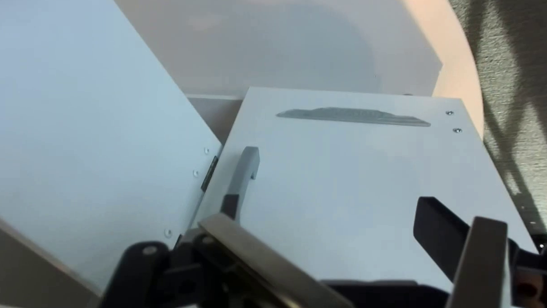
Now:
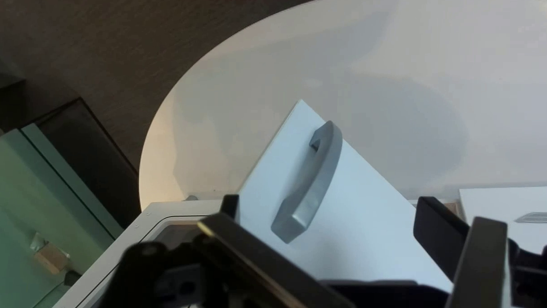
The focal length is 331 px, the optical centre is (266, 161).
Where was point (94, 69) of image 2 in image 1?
out of view
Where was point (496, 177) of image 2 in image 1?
[295, 84]
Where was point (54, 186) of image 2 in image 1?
out of view
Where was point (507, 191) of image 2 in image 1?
[288, 92]
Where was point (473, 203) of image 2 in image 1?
[254, 99]
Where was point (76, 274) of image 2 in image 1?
out of view
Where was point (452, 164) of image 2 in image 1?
[258, 66]
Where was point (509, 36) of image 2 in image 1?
out of view
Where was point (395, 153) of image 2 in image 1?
[207, 47]
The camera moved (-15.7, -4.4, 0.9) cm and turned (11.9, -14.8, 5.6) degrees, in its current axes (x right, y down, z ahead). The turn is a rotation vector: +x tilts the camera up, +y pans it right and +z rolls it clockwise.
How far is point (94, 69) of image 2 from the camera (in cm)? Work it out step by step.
In image 1: out of view, so can't triangulate
Estimated depth ≈ 154.2 cm
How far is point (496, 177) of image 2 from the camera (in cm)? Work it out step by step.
In image 1: (295, 84)
Lens distortion: small
Without the rotation = (295, 84) rotated by (-11.9, 14.8, -5.6) degrees = (379, 145)
Parallax in x = 379 - 496 = -117 px
Pixels from centre = 379 - 266 = 113 px
Depth = (focal length * move right - pixels from centre * move ahead) / parallax = (331 * (-15.7) - 113 * 0.9) / (-117) = (-5196.7 - 101.7) / (-117) = -5298.4 / (-117) = 45.3 cm
